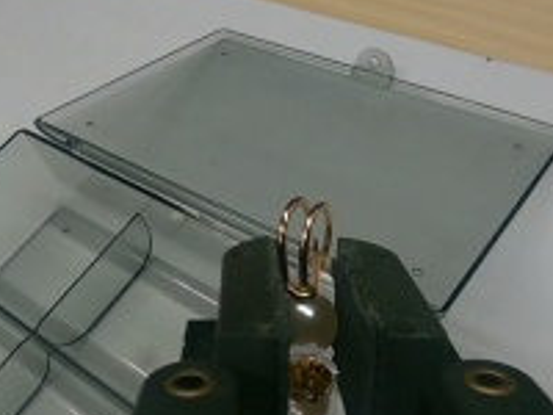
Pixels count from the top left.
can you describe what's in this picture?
a dark gripper holds a piece of gold-colored jewelry with a pearl-like bead over an open, clear plastic case with compartments.
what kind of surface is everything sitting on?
a plain white surface
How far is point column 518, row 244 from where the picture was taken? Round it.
approx. 22 cm
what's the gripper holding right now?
jewelry with gold-colored loops and a pearl-like bead
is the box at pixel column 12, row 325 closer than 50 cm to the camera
yes
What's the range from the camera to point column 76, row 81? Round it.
approx. 33 cm
